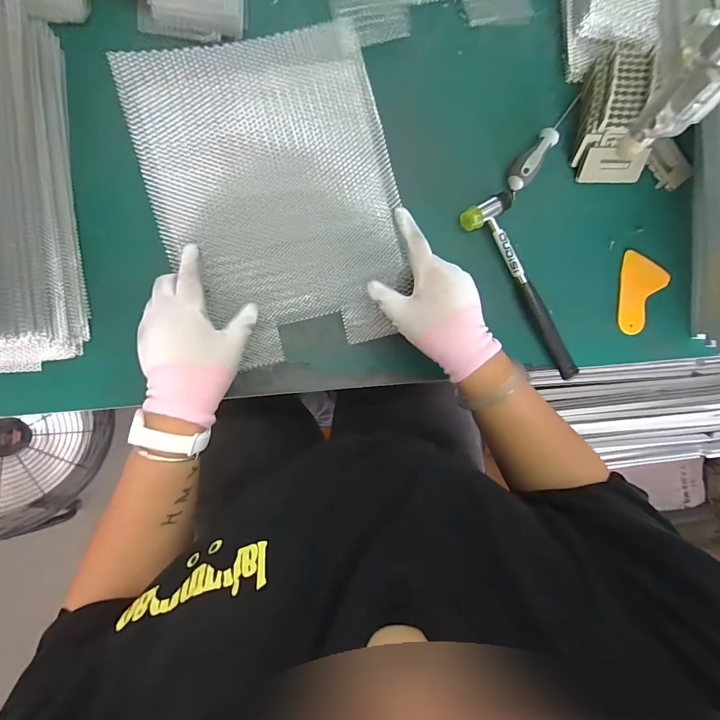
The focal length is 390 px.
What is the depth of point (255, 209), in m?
0.399
